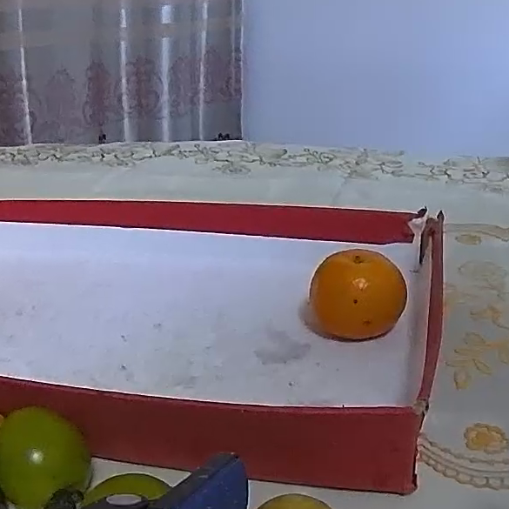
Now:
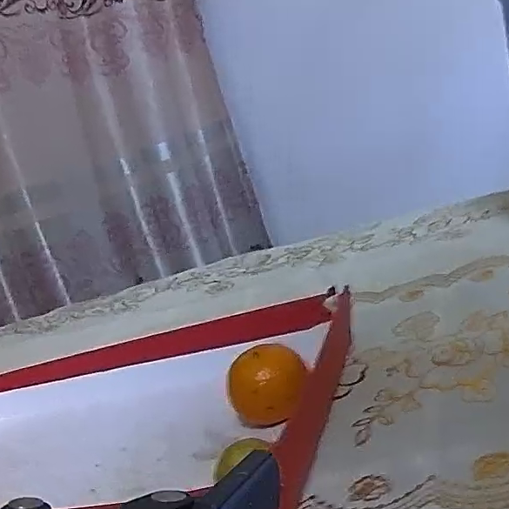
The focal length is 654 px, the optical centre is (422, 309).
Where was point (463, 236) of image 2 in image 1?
[505, 193]
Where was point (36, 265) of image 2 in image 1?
[8, 93]
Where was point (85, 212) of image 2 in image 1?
[72, 52]
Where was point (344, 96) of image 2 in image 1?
[366, 14]
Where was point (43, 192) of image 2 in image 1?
[38, 20]
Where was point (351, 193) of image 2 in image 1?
[341, 111]
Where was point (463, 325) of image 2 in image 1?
out of view
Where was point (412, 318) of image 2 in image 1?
[478, 263]
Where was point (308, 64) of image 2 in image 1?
out of view
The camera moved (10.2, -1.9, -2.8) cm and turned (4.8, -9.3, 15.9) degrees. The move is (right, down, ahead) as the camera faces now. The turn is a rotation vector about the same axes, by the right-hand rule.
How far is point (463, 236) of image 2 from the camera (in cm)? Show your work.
Match in image 1: (505, 193)
Lens distortion: small
Corrected for the turn = (505, 193) rotated by (-4.8, 9.3, -15.9) degrees = (584, 212)
Parallax in x = 584 - 463 = 121 px
Pixels from centre = 584 - 422 = 162 px
Depth = (focal length · move right - pixels from centre · move ahead) / parallax = (654 · 10.2 - 162 · (-2.8)) / 121 = (6670.8 - (-453.6)) / 121 = 7124.4 / 121 = 58.9 cm
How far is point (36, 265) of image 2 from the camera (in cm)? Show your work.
Match in image 1: (8, 93)
Lens distortion: too large to triangulate
Depth ≈ 105.7 cm
